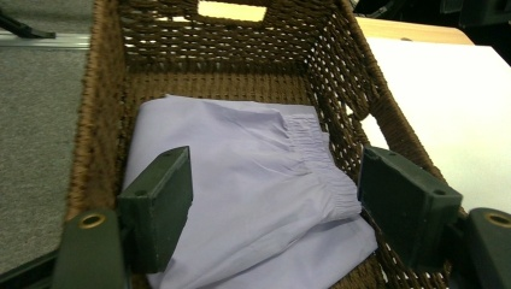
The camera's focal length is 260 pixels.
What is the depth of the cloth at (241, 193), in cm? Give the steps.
Actual span ≈ 16.5 cm
Opposite edges: (219, 101), (259, 262)
Span in the image = √((259 − 219)² + (262 − 101)²) = 166 px
Depth = focal length × actual span / span in the image = 260 × 16.5 / 166 = 25.8 cm
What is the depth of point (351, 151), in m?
0.298
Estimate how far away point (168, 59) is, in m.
0.333
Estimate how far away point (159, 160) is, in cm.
8.7
